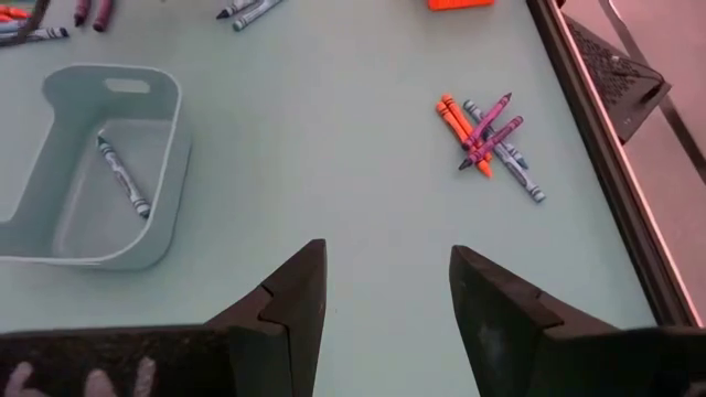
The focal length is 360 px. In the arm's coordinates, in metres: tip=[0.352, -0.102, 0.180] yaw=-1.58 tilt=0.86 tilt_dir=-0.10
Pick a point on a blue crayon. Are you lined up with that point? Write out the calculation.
Blue crayon: at (119, 174)
Where the gripper would land if lowered straight down: (345, 340)
Error right in the picture: about -0.194 m
Error up in the picture: about 0.124 m
Picture right, in the arm's axes = (cos(yaw), sin(yaw)) = (cos(-1.58), sin(-1.58)) = (-0.009, -1.000)
Picture up, in the arm's axes = (-sin(yaw), cos(yaw)) = (1.000, -0.009)
Move = error right * picture right + error up * picture up = -0.194 * (-0.009, -1.000) + 0.124 * (1.000, -0.009) = (0.126, 0.193) m
Goal = tip + move = (0.352, -0.102) + (0.126, 0.193) = (0.478, 0.091) m
Distance to move = sqrt(0.126^2 + 0.193^2) = 0.230 m
Lined up (within 0.02 m)? 0.230 >= 0.02, so no
